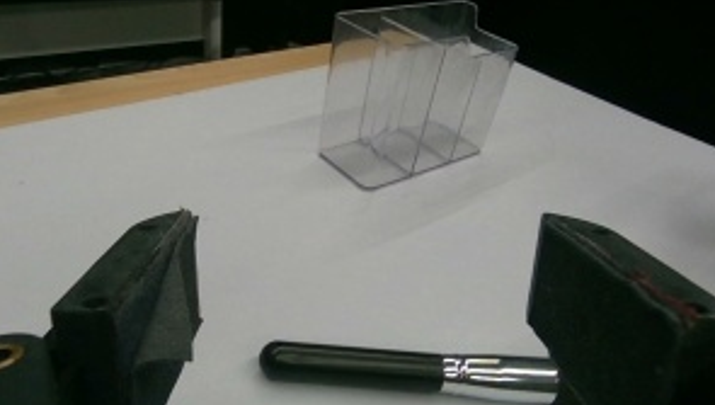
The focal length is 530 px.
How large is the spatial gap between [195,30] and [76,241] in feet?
5.49

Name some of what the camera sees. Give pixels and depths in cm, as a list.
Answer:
- brush handle [350, 364]: 22.5 cm

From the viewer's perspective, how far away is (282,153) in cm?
38.4

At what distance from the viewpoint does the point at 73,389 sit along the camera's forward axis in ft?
0.21

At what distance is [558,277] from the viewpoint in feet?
0.31

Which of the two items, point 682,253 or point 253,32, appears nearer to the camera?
point 682,253

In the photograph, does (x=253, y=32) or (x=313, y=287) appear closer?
(x=313, y=287)

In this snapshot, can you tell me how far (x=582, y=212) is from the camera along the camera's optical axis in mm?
387

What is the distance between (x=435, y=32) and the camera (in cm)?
40.1

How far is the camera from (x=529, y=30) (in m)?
0.83

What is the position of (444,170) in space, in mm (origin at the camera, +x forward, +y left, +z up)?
(402, -64, 23)

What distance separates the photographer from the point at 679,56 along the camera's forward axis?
0.67 m

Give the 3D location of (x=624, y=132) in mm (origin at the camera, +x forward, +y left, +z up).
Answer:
(515, -247, 65)

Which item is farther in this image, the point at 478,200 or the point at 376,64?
the point at 478,200

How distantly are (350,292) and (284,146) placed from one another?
15.4cm

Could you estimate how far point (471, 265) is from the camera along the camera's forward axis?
31.6 cm

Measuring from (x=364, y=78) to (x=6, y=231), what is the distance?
0.737 feet

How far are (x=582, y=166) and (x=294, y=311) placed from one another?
295mm
